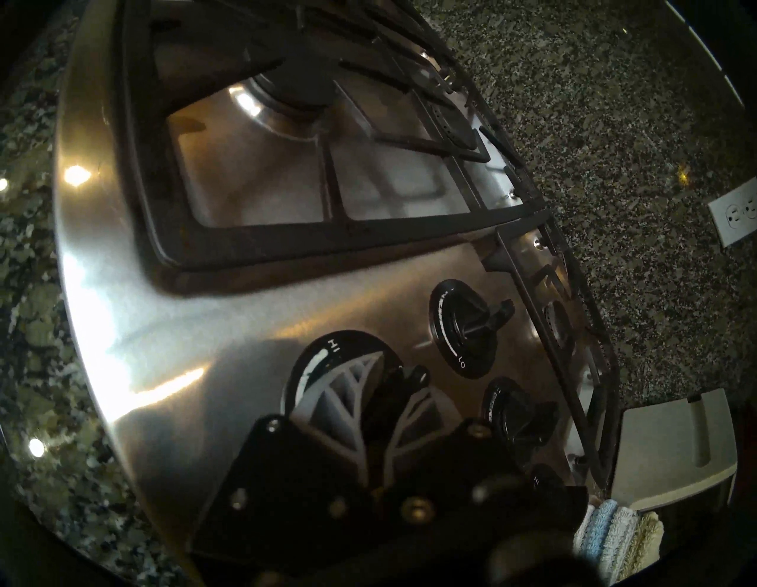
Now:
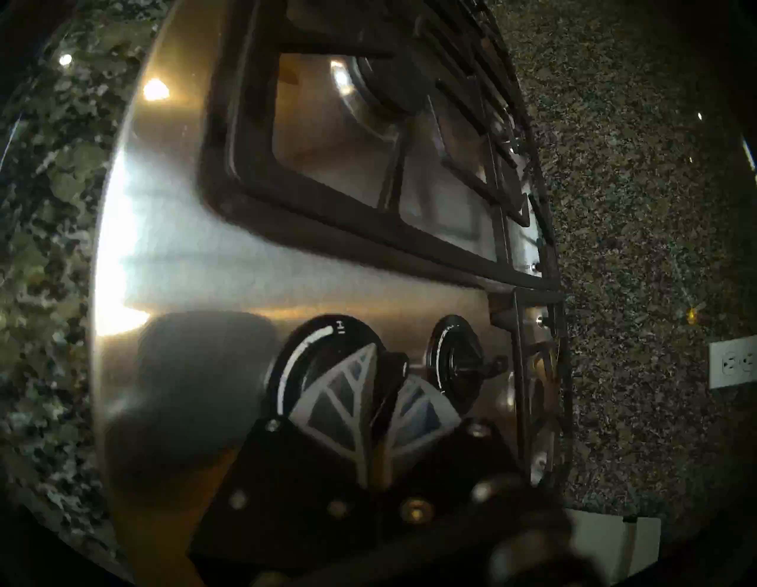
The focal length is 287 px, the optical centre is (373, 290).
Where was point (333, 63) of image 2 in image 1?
[231, 90]
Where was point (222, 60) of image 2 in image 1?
[120, 148]
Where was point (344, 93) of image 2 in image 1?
[254, 113]
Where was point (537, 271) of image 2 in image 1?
[517, 198]
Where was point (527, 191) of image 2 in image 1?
[476, 125]
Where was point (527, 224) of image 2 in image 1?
[487, 158]
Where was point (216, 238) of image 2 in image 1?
[182, 317]
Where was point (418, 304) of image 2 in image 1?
[404, 286]
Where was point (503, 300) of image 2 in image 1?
[489, 243]
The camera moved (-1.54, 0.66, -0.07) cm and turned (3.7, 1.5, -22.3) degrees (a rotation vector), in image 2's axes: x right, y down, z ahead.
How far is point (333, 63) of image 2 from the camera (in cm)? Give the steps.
Same point in image 1: (231, 90)
Lens distortion: too large to triangulate
Depth by eye ≈ 17.4 cm
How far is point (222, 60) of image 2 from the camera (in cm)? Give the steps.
Same point in image 1: (120, 148)
Lens distortion: too large to triangulate
Depth by eye ≈ 9.9 cm
